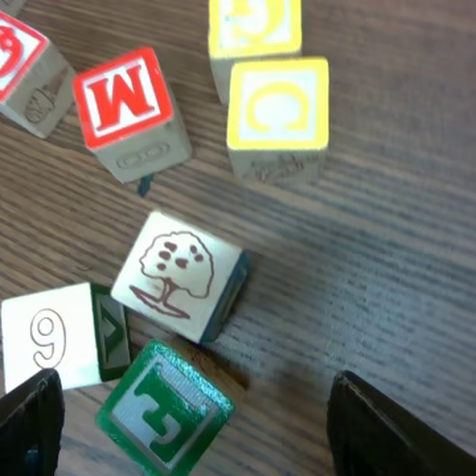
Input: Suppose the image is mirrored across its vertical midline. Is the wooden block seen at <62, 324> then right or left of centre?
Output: right
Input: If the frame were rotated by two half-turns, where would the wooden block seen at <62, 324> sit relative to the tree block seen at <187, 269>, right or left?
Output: left
